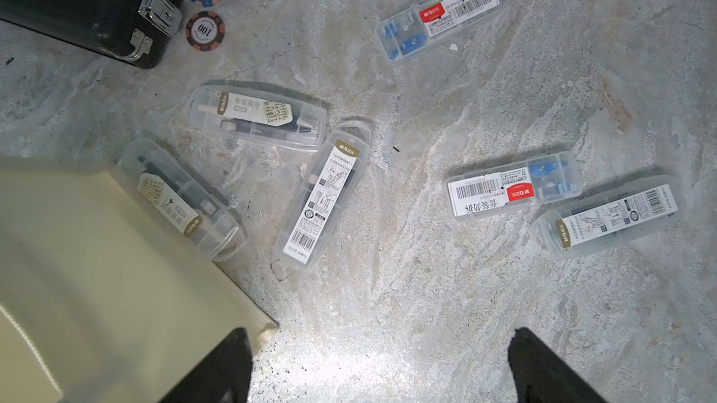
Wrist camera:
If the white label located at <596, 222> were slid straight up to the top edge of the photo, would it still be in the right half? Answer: yes
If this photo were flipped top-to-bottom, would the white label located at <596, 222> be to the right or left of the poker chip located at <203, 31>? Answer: right
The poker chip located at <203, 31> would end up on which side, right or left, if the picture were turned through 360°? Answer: left
